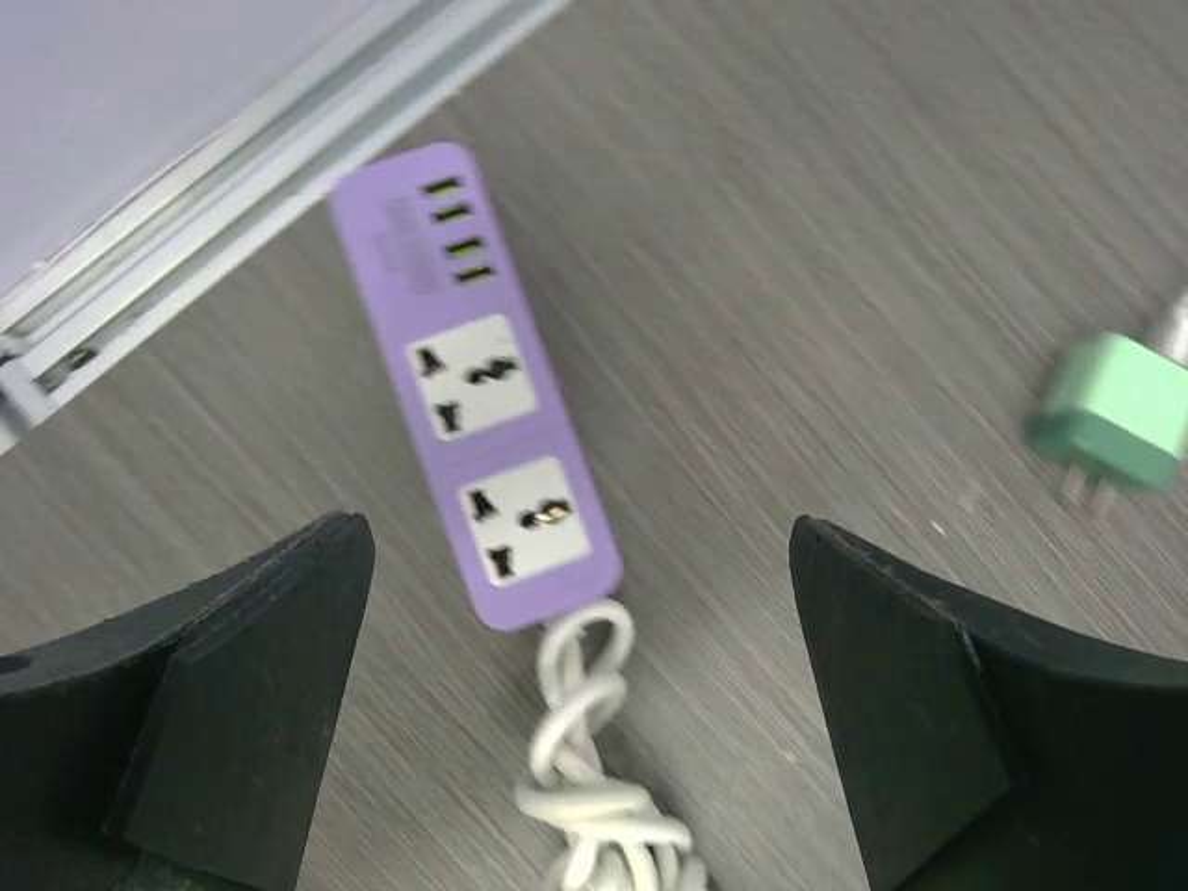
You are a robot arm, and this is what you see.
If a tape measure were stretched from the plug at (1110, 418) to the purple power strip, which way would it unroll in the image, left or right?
left
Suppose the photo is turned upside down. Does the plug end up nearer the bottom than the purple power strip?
no
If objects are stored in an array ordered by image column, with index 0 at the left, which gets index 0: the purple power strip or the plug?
the purple power strip
